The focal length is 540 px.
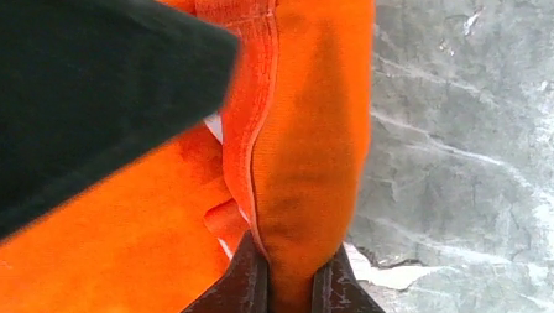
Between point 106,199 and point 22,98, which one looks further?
point 106,199

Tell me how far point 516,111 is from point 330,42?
2.42 inches

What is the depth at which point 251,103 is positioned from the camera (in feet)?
0.38

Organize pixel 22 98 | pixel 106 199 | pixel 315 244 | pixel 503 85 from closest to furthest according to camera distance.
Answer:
pixel 22 98, pixel 315 244, pixel 503 85, pixel 106 199

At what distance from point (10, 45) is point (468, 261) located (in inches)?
5.19

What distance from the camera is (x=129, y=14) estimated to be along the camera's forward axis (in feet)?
0.22

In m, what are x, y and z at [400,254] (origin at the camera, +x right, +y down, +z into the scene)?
(0.037, 0.029, 0.156)

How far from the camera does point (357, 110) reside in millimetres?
113

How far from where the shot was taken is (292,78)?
10.9 centimetres

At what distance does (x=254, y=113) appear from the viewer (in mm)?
116

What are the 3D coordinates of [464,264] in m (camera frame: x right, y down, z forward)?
(0.056, 0.032, 0.153)

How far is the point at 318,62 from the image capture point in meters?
0.11

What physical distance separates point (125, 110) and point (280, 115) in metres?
0.05

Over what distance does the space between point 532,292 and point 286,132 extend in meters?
0.10

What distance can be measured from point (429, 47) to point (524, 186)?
4.7cm

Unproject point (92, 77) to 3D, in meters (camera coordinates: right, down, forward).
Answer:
(-0.022, -0.009, 0.066)

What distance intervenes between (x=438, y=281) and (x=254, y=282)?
0.249 ft

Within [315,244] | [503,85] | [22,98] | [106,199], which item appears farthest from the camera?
[106,199]

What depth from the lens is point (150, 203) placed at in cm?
15.7

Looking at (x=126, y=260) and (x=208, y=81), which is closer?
(x=208, y=81)

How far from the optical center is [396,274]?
0.16 metres

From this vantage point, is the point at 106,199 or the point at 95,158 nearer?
the point at 95,158

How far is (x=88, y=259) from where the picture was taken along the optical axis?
0.523 feet
